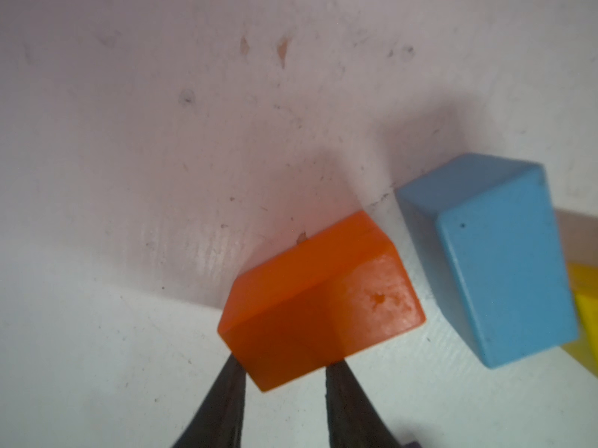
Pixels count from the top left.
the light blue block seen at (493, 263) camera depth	7.5 cm
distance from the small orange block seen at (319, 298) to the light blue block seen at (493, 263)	5.0 cm
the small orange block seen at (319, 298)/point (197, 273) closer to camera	the small orange block seen at (319, 298)
